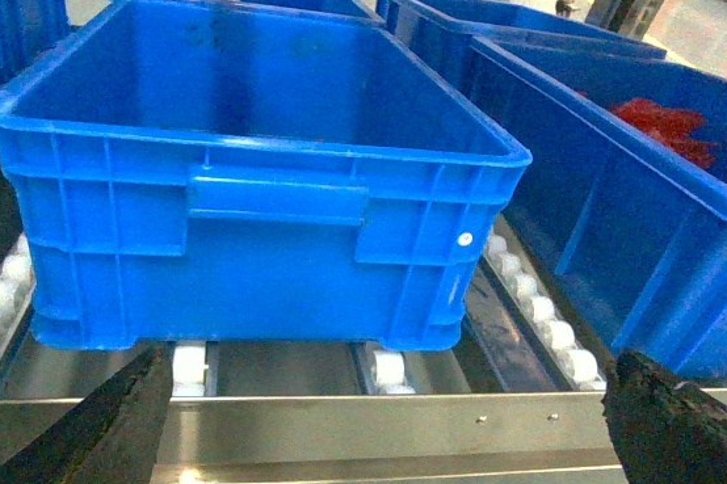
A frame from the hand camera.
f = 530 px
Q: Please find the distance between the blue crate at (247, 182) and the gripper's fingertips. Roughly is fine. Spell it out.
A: twenty centimetres
